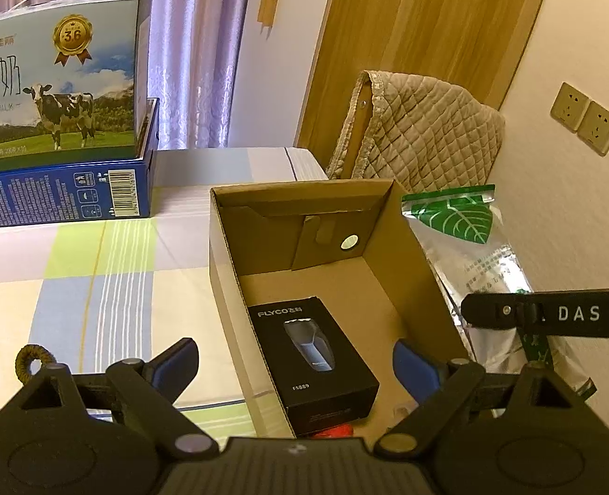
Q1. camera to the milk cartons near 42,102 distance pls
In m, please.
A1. 0.288 m

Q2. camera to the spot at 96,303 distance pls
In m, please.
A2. 0.336 m

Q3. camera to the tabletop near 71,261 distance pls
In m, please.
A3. 0.364 m

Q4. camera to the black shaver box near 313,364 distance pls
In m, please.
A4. 0.268 m

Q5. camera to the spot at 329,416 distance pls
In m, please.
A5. 0.250 m

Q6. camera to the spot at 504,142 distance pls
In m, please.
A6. 0.738 m

